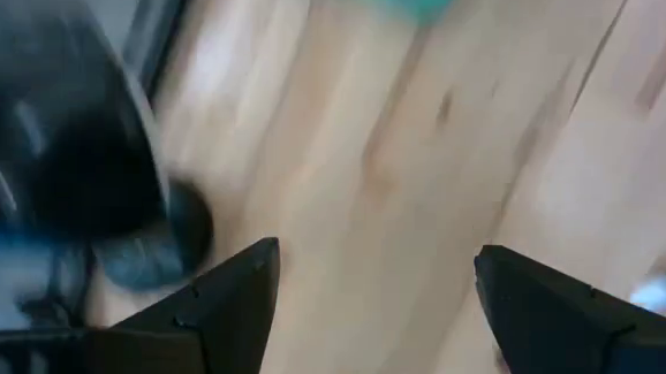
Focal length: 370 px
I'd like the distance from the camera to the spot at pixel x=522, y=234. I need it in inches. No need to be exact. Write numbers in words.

Eleven inches.

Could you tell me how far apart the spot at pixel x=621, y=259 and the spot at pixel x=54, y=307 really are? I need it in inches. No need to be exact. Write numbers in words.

Twenty-two inches.

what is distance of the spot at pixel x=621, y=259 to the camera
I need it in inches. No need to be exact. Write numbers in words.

Ten inches.

